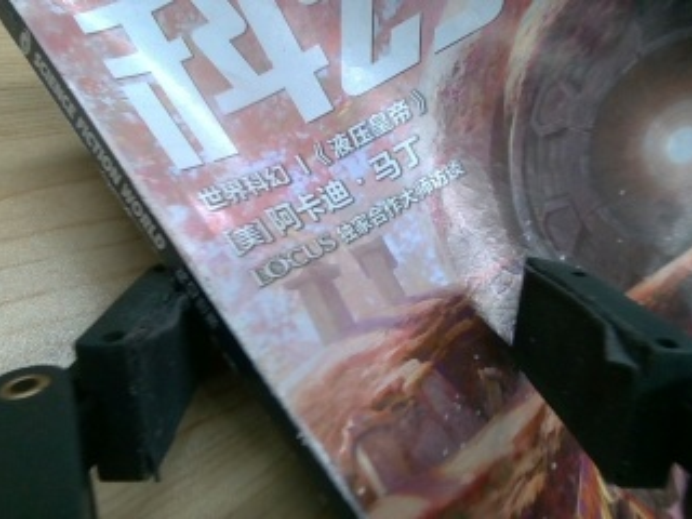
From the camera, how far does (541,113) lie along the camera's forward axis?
0.11m

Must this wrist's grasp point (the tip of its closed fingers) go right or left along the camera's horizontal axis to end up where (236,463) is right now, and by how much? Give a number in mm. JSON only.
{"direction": "left", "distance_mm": 24}

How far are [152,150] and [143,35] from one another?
0.02m

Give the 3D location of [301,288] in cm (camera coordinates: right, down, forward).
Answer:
(-0.8, 0.5, 8.6)

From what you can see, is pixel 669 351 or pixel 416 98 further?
pixel 416 98

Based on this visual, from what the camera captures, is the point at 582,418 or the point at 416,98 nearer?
the point at 582,418

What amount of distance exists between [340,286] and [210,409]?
0.124 feet

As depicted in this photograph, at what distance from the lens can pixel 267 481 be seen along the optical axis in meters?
0.09

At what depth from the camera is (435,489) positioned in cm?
8.4

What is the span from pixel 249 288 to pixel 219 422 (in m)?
0.03

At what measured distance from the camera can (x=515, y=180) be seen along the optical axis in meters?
0.11

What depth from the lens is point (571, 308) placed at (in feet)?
0.26

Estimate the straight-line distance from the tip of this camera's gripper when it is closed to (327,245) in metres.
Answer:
0.03

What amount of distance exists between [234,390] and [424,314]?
0.142ft

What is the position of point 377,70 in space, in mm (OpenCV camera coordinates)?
(6, -40, 101)

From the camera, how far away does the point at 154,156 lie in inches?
3.12

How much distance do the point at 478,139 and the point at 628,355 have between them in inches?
2.20

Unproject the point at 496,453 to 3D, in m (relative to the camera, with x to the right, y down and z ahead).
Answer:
(0.028, 0.037, 0.090)

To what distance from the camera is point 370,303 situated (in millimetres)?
91

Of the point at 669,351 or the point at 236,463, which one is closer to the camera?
the point at 669,351

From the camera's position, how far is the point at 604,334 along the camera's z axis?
7.2 cm

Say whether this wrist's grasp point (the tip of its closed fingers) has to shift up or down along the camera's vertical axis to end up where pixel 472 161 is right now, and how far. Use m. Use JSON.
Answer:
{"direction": "up", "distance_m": 0.029}

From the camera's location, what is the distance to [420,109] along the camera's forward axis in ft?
0.34

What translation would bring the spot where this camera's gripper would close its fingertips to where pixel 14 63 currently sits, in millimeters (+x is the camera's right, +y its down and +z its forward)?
(-95, -62, 10)
